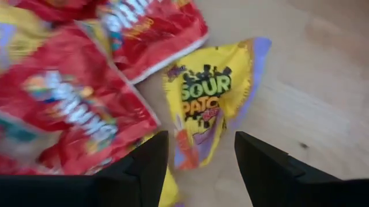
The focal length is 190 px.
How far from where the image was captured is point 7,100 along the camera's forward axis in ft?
0.359

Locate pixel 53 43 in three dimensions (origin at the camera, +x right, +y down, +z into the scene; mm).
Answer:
(-78, -37, 109)

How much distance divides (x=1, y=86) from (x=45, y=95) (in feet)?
0.077

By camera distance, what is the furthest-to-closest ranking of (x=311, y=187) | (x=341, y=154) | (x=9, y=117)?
1. (x=341, y=154)
2. (x=9, y=117)
3. (x=311, y=187)

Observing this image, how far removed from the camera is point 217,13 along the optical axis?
0.125m

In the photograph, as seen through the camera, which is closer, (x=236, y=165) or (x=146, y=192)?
(x=146, y=192)

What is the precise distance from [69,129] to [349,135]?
19.3 centimetres

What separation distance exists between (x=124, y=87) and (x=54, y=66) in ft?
0.138

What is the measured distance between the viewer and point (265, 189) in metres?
0.074

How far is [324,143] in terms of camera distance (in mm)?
136

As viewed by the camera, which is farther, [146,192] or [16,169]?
[16,169]

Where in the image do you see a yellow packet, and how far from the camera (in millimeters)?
(210, 106), 118 millimeters

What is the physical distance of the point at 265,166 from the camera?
2.91 inches

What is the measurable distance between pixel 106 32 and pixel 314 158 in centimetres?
17.0

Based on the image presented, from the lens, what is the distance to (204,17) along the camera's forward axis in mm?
125

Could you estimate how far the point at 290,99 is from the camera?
132 millimetres

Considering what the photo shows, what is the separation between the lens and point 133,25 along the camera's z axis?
0.116 m

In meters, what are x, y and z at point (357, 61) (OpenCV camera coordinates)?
(0.117, -0.030, 0.126)
